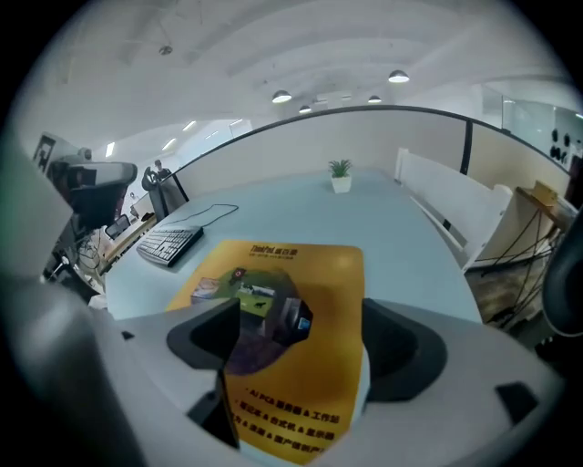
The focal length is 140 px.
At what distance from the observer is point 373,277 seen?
0.509ft

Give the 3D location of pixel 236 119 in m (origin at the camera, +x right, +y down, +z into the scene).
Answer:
(-1.940, -3.551, 3.429)

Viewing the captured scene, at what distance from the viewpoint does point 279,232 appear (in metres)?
0.276

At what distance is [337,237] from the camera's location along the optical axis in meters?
0.228

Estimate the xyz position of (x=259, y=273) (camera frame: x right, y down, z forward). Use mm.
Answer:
(-56, 63, 194)

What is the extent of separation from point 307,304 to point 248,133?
0.771 metres

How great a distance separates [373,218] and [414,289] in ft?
0.511

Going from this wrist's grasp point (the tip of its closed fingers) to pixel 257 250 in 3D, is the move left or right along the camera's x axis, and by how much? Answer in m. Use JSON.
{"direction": "left", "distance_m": 0.064}

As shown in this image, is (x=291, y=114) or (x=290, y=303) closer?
(x=290, y=303)

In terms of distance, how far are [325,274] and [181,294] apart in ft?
0.799

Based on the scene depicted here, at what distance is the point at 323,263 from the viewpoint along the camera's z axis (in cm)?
18.7

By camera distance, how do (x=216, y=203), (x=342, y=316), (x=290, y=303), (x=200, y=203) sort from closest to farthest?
1. (x=342, y=316)
2. (x=290, y=303)
3. (x=216, y=203)
4. (x=200, y=203)

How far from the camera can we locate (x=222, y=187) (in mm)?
794

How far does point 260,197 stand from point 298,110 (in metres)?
6.484

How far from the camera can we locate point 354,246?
0.199 metres

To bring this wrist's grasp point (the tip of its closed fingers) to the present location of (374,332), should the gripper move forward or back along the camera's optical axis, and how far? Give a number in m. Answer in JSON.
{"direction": "back", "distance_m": 0.047}

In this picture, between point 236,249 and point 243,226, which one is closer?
point 236,249

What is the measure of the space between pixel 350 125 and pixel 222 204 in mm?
618

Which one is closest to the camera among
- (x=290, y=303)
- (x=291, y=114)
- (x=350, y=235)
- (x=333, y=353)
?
(x=333, y=353)

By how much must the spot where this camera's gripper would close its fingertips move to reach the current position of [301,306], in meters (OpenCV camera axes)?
(0.011, 0.033, 0.037)

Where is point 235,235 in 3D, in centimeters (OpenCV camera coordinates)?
(-14.3, 1.2, 30.0)

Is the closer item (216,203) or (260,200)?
(260,200)

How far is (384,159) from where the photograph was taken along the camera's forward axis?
49.7 centimetres

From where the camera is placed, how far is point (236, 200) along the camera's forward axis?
0.514m

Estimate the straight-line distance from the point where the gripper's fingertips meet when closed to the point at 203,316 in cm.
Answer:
6.8

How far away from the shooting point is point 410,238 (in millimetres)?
187

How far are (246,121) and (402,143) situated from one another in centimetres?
566.8
